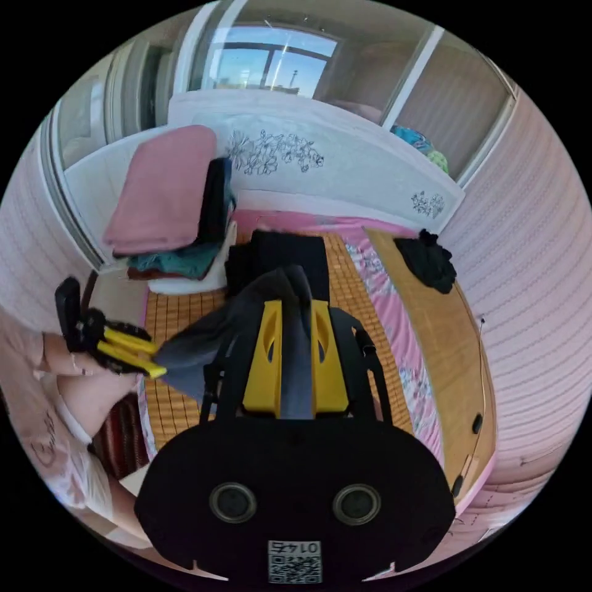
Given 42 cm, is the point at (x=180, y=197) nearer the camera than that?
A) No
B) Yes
B)

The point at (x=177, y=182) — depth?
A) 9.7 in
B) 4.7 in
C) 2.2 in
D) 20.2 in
A)

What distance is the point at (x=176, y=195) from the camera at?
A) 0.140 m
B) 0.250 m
B)

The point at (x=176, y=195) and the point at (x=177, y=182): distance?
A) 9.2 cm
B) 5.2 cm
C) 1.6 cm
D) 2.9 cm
D)

